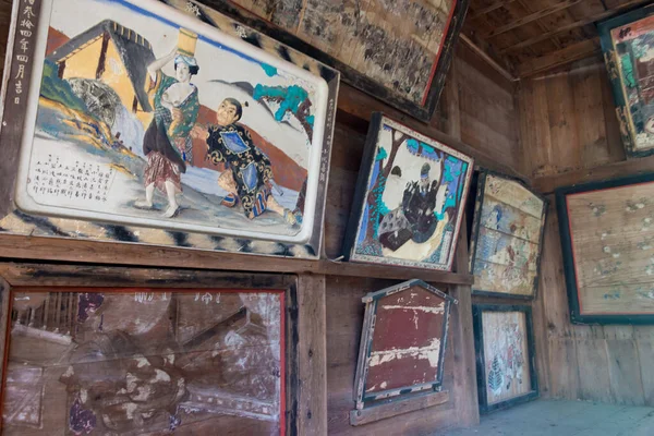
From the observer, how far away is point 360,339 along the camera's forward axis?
2443 mm

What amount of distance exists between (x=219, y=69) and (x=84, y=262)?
834 mm

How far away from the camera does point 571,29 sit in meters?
3.93

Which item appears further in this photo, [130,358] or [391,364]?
[391,364]

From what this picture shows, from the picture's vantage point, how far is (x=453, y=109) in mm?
3342

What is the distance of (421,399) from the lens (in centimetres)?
265

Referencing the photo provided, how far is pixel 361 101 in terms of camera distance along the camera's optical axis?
2543 millimetres

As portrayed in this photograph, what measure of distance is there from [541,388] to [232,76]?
3.59 m

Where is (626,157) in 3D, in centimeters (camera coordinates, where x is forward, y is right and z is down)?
(377, 238, -48)

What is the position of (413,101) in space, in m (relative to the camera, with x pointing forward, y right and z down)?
(2.86, 0.52, -0.70)

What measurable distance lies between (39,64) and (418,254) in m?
2.04

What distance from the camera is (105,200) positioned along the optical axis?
1471mm

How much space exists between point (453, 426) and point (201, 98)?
2.41 metres

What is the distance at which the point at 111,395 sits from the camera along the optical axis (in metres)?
1.52

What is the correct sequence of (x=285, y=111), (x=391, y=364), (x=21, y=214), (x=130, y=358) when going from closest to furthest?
(x=21, y=214), (x=130, y=358), (x=285, y=111), (x=391, y=364)

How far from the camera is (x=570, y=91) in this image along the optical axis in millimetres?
4199

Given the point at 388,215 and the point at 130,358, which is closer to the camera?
the point at 130,358

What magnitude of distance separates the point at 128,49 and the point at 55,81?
0.26 meters

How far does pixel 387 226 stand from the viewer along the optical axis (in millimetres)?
2516

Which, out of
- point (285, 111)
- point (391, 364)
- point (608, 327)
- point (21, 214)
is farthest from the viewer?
point (608, 327)

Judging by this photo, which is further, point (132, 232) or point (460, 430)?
point (460, 430)

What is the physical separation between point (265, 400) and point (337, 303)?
63cm

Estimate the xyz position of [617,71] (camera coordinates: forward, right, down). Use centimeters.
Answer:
(348, 214, -108)
